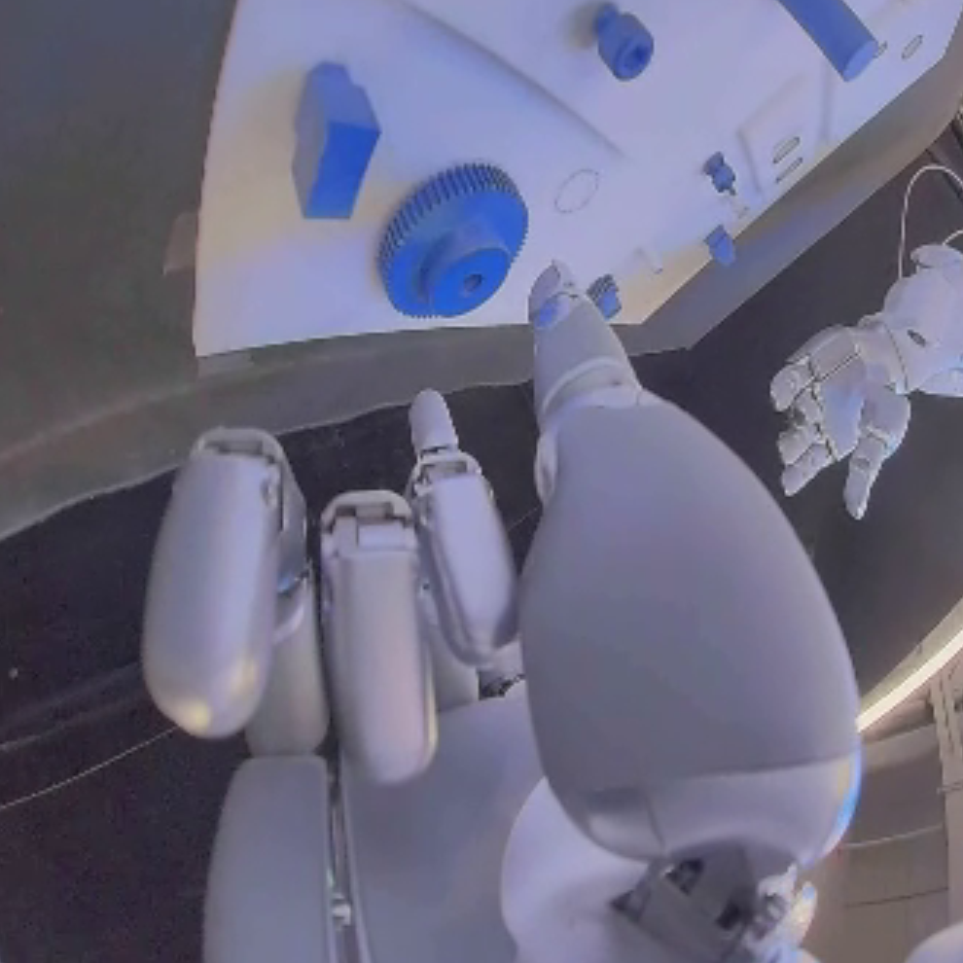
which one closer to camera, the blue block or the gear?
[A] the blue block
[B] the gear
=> A
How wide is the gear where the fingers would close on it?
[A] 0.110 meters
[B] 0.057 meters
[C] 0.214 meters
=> B
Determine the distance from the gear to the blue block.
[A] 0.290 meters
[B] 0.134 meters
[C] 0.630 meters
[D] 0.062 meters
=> D
